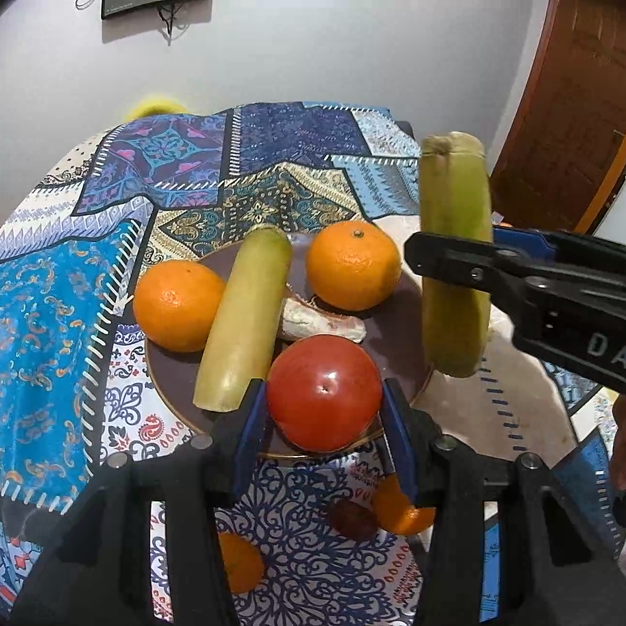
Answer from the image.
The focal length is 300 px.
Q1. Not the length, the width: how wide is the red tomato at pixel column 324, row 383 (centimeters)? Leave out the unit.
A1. 4.3

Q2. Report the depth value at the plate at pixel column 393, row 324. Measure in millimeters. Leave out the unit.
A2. 204

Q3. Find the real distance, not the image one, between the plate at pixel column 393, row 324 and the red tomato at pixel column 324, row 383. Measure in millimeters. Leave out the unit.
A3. 116

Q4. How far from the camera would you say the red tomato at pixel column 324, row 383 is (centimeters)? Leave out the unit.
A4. 9.9

